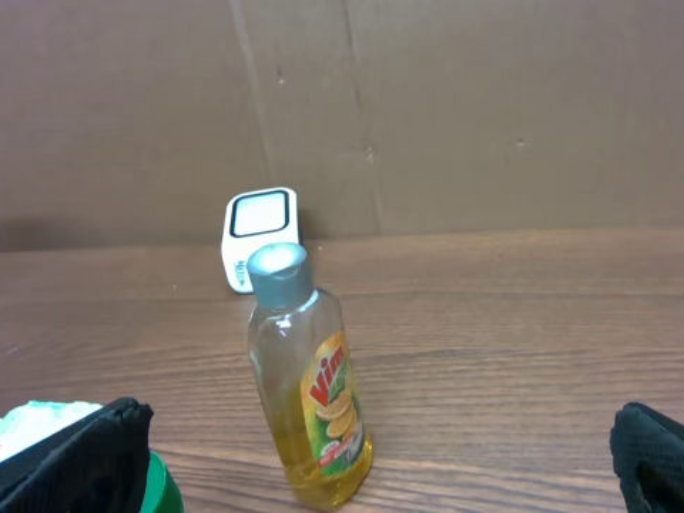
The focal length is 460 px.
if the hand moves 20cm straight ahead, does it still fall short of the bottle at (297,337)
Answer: Nope.
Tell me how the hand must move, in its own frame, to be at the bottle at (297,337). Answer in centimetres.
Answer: left 5.0, down 6.7, forward 12.8
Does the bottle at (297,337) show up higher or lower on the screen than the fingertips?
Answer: Higher.
